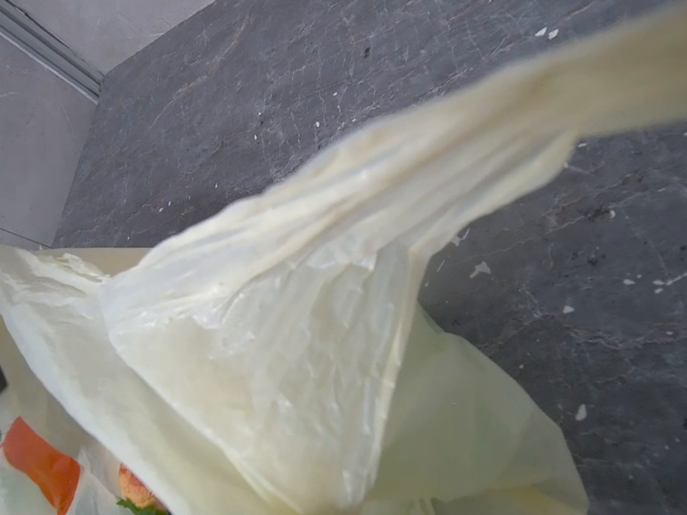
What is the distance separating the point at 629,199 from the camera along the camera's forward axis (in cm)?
20.2

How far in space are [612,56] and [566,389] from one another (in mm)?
163

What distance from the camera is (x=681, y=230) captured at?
0.188m

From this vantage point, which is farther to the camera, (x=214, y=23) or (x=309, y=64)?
(x=214, y=23)

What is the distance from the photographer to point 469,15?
0.294 m

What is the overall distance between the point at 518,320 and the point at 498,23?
188 mm

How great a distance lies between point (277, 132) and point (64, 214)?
1.340ft

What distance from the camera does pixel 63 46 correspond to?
2.138ft

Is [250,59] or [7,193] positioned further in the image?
[7,193]

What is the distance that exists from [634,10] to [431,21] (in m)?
0.126

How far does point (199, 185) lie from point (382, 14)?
0.221 metres

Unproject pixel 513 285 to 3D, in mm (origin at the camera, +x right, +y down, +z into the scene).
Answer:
(89, 15, 214)

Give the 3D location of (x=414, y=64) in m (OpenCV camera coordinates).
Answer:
(0.051, -0.131, 0.305)

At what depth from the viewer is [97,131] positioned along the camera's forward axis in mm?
597

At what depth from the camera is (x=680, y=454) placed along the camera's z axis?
160 millimetres

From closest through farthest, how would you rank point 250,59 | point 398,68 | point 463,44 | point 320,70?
point 463,44
point 398,68
point 320,70
point 250,59

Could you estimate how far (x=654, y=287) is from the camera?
0.184 meters

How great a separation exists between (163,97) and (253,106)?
0.191m

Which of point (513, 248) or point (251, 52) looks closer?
point (513, 248)

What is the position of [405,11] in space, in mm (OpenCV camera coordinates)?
(47, -177, 328)

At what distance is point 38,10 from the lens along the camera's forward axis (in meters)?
0.599

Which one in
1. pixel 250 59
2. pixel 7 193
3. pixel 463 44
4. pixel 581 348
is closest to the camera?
pixel 581 348

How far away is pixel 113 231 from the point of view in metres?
0.467
